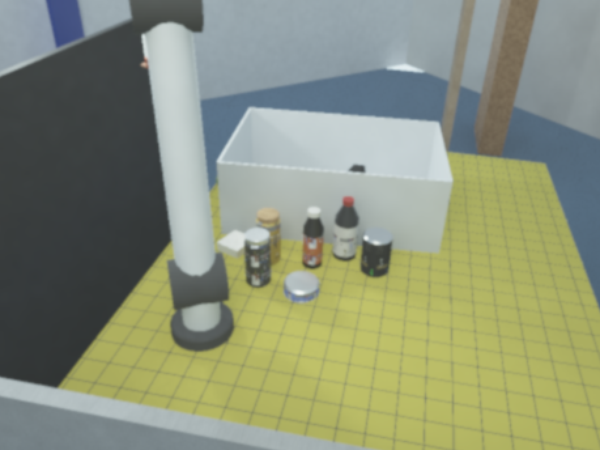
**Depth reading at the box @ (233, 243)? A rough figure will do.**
1.4 m

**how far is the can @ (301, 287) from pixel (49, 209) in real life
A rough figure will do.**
0.7 m

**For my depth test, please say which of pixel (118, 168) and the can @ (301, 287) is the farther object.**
Pixel (118, 168)

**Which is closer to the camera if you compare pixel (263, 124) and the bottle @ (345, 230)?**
The bottle @ (345, 230)

